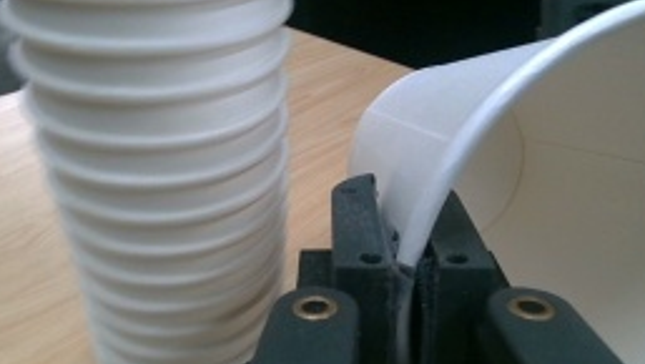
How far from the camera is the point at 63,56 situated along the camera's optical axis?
149 mm

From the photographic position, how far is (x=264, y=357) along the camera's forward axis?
2.46 inches

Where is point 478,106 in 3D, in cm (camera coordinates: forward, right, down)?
(8.2, 2.3, -1.1)

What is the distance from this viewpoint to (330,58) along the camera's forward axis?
61.0cm

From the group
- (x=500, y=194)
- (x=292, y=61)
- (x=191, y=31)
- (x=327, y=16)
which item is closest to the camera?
(x=191, y=31)

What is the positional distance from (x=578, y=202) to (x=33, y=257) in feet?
0.948

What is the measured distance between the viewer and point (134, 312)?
0.201 m

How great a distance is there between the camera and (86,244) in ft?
0.620

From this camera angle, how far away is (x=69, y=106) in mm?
158

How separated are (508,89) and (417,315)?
0.122 feet

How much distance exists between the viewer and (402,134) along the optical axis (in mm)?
117

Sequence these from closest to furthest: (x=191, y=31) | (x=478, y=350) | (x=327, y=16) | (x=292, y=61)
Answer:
(x=478, y=350)
(x=191, y=31)
(x=292, y=61)
(x=327, y=16)

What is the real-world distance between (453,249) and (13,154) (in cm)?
40.8

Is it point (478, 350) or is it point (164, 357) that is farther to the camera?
point (164, 357)

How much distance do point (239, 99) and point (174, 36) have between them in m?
0.030

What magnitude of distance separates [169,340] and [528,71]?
176mm

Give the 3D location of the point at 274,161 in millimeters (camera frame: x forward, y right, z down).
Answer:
(201, -17, -7)

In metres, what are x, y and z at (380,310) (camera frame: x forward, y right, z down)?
(0.079, 0.008, 0.019)

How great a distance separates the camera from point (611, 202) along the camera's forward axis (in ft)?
0.577

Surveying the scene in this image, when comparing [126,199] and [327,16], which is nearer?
[126,199]

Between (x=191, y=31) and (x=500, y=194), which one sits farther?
(x=500, y=194)

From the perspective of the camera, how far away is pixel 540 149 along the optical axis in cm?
19.4
